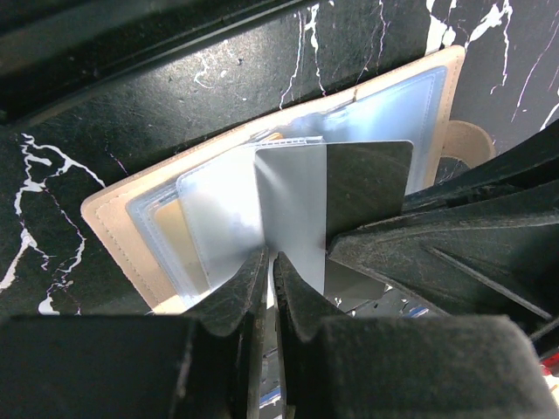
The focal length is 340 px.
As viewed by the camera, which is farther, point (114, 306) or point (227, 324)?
point (114, 306)

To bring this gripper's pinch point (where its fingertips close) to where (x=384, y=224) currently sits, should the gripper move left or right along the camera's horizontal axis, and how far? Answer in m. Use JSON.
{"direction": "right", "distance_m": 0.045}

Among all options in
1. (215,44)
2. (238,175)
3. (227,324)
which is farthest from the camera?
(238,175)

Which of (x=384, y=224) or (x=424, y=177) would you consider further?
(x=424, y=177)

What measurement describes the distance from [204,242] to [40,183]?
2.15 inches

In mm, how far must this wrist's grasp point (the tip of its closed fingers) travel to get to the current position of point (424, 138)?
92

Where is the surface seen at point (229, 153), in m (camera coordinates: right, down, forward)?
(-0.015, -0.019, 0.114)

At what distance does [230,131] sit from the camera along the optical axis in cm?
11.5

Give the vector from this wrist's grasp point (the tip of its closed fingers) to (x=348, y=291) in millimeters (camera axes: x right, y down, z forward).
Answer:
(38, 19, 13)

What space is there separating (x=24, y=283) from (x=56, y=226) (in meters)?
0.03

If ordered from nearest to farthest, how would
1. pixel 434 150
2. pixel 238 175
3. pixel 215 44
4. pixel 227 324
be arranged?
pixel 227 324 → pixel 215 44 → pixel 238 175 → pixel 434 150

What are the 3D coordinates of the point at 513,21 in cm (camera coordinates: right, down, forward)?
(11.0, -8.7, 15.5)

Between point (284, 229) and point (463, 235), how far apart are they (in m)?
0.07

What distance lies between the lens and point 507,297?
13.1 centimetres

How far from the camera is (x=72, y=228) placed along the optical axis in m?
0.11

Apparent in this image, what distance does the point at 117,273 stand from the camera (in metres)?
0.13

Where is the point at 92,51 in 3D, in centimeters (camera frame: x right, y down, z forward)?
(-4.5, -4.0, 8.4)

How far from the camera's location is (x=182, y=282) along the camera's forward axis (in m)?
0.13

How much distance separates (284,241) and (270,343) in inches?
4.40

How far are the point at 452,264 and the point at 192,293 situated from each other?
0.332ft

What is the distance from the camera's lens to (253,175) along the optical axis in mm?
121

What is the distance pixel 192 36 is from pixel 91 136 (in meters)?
0.04

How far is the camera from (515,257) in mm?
121

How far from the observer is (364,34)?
120mm

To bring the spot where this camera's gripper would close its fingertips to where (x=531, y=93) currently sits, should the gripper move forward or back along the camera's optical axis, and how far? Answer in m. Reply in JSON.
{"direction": "forward", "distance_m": 0.053}

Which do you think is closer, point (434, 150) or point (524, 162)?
point (524, 162)

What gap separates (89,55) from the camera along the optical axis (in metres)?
0.08
